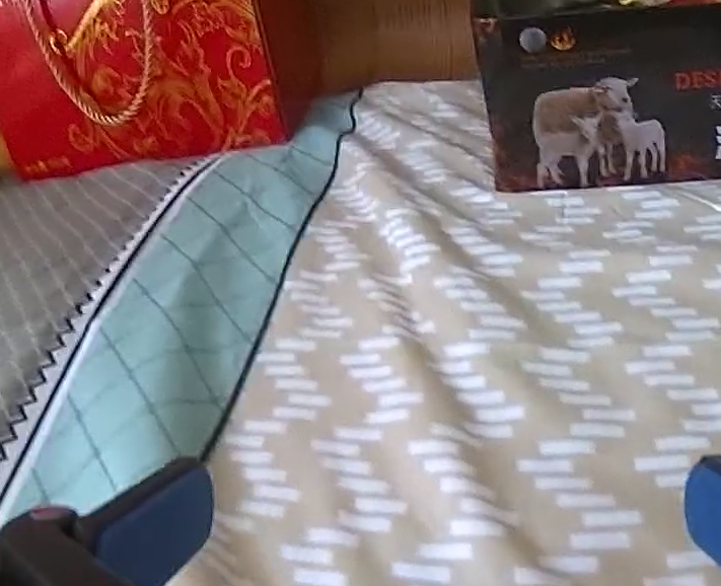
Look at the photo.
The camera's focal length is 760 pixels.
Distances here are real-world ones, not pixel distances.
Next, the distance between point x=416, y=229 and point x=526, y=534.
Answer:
15.1 cm
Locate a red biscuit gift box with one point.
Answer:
x=127, y=8
